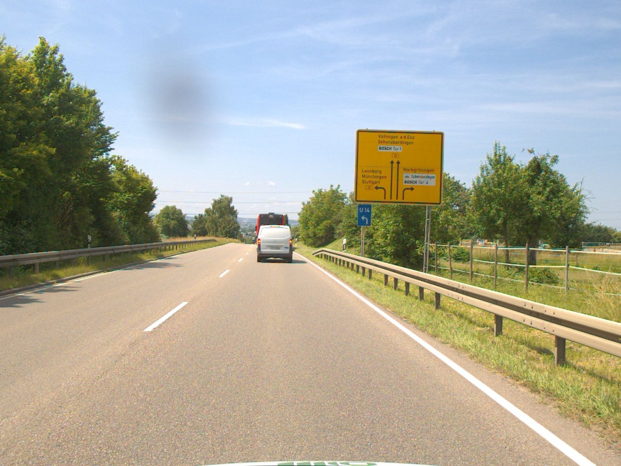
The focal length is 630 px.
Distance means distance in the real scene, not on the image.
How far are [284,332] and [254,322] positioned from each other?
41.4 inches

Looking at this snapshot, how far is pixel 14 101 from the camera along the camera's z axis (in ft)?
78.1

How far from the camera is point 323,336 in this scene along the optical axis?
9.49 metres

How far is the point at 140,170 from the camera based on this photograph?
1769 inches

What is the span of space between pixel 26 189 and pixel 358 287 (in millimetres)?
13010

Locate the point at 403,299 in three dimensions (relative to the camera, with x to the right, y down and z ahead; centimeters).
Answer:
(199, 135, 1343)

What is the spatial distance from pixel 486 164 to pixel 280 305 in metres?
20.4

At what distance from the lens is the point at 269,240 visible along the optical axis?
31.7 m

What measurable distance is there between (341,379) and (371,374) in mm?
424

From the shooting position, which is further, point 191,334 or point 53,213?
point 53,213

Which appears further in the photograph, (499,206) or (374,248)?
(374,248)

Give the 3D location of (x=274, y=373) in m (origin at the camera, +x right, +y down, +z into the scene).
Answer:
(-0.40, 1.48, 6.94)

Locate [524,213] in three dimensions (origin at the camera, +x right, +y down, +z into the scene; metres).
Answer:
(10.05, -0.90, 29.71)

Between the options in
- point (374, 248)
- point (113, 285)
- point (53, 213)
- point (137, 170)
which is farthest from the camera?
point (137, 170)

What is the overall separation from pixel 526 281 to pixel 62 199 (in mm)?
22440

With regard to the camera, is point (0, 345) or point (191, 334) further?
point (191, 334)

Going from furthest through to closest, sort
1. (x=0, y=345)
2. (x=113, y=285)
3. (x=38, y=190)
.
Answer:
(x=38, y=190)
(x=113, y=285)
(x=0, y=345)

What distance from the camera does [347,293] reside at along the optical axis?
52.2 feet

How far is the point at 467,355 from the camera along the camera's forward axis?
26.4ft

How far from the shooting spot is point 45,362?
736cm

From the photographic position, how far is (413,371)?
7107 mm

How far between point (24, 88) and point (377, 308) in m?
18.1

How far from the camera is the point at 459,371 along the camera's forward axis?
710 cm
